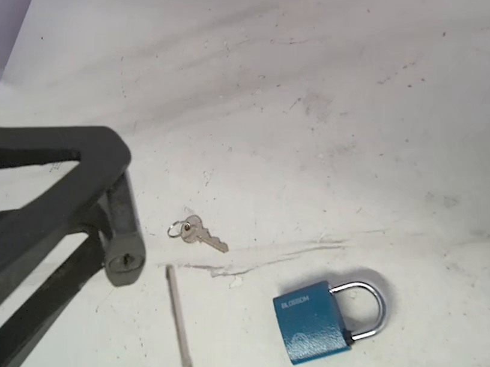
[request] What depth does the camera see the blue padlock at? Use cm. Number only.
[reply] 23.0
[request] Give me the longest visible dimension of the blue padlock. Use cm. Number only.
[reply] 6.1
[request] What depth would a depth sensor at the camera report for the key at column 192, row 231? Use cm. Number only.
[reply] 30.7
